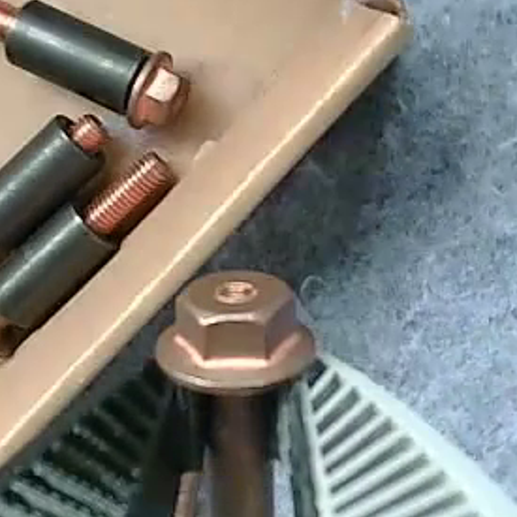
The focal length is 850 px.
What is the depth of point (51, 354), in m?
0.199
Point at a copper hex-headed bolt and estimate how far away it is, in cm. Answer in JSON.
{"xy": [132, 79], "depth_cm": 20.7}
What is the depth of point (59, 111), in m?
0.229
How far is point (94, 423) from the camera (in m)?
0.111
